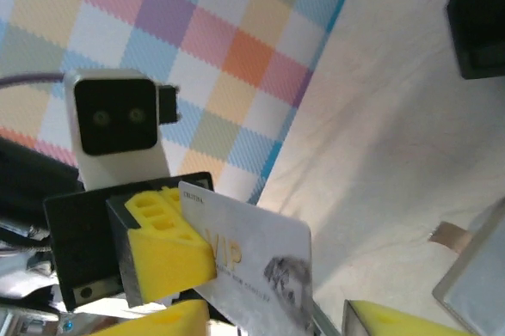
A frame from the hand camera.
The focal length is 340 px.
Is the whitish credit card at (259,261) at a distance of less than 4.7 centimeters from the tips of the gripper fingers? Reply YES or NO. YES
